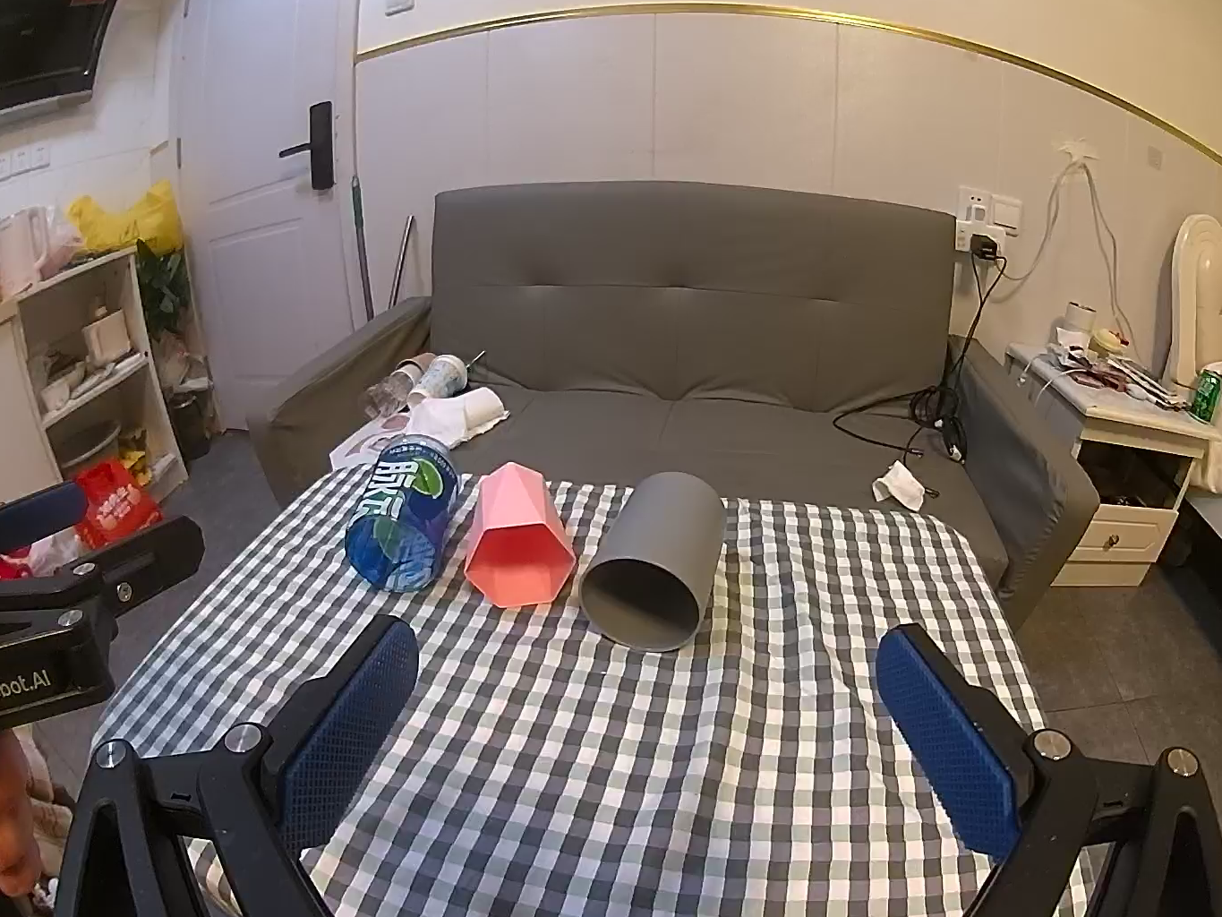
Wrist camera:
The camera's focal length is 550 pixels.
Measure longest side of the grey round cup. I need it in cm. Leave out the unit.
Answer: 11.4
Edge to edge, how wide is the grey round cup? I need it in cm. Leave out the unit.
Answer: 6.6
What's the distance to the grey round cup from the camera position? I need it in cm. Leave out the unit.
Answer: 35.4
